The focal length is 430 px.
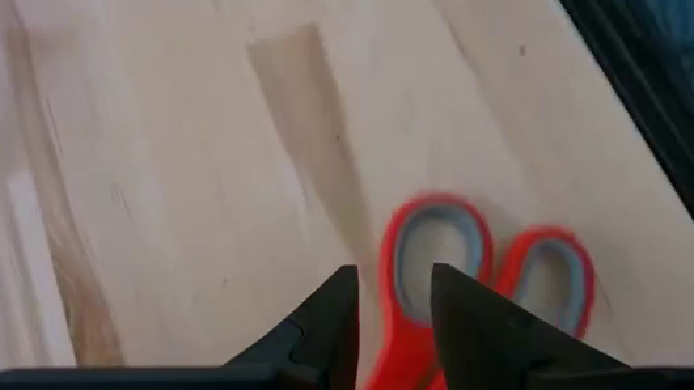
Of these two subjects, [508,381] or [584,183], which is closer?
[508,381]

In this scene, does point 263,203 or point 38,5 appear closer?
point 263,203

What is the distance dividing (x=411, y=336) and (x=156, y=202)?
11.0 centimetres

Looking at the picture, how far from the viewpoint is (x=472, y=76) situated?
7.09 inches

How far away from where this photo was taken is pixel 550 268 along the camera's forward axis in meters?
0.155

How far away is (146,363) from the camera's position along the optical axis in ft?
0.499

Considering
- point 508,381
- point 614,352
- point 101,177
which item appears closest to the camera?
point 508,381

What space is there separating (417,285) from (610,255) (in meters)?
0.077

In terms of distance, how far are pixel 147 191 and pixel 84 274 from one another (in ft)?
0.125

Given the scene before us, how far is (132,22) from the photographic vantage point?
18.9 centimetres

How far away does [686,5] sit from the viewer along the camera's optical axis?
0.187 meters

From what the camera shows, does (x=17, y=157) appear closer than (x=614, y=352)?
No

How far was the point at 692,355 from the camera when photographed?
0.486 ft

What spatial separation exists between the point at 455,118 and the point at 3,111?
0.186m

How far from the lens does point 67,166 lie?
17.2 centimetres

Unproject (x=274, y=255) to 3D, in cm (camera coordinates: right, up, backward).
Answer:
(-2.7, -2.3, -16.1)

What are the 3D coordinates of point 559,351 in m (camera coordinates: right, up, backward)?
(0.032, -0.023, -0.061)

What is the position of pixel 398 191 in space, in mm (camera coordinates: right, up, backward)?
(20, 1, -167)

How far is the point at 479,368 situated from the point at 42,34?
0.712 ft

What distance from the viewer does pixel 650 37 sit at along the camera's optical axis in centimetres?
18.4

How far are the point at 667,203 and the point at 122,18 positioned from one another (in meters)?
0.241

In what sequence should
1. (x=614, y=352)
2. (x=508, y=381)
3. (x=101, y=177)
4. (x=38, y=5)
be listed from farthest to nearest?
(x=38, y=5) > (x=101, y=177) > (x=614, y=352) > (x=508, y=381)

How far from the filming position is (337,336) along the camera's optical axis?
0.219 feet
